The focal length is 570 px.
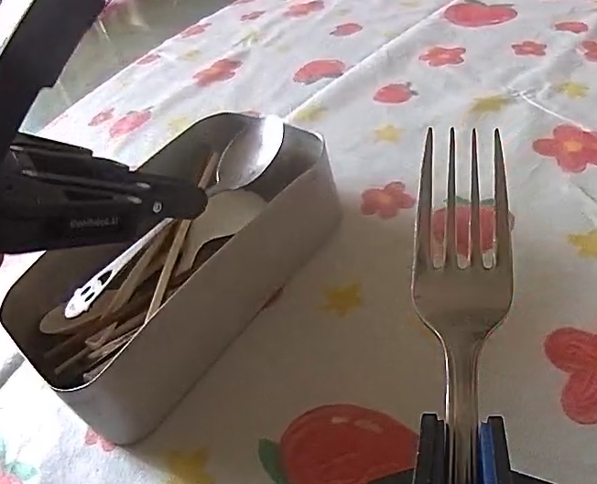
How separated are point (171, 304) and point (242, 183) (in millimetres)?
127

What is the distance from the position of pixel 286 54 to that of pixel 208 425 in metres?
0.422

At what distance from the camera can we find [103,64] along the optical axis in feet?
2.455

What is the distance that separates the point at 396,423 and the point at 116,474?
15.1 cm

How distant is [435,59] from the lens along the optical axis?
495 mm

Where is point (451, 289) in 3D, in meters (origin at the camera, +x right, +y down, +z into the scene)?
(0.040, 0.012, 0.144)

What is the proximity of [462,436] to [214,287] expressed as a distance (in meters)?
0.192

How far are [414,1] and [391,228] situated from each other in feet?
1.333

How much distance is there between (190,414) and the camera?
0.931 feet

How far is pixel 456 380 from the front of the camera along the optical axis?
5.07 inches

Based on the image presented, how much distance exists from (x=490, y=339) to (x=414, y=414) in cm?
5.5

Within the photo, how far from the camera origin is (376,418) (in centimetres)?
25.2

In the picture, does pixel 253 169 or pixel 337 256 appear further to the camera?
pixel 253 169

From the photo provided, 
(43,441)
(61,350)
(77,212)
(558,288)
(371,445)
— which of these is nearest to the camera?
(77,212)

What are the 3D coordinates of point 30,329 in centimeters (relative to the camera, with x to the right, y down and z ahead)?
(-17.3, 4.9, 32.6)

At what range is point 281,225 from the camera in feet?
1.024

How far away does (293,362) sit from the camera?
0.950ft

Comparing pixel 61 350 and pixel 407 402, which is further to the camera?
pixel 61 350

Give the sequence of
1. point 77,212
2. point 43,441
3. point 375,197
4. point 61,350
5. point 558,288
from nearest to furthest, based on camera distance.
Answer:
1. point 77,212
2. point 558,288
3. point 43,441
4. point 61,350
5. point 375,197

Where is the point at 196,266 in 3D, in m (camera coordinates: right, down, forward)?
(-0.065, 0.014, 0.351)

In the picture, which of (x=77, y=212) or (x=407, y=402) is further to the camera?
(x=407, y=402)

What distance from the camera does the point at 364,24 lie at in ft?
1.961

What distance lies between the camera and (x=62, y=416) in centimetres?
30.8
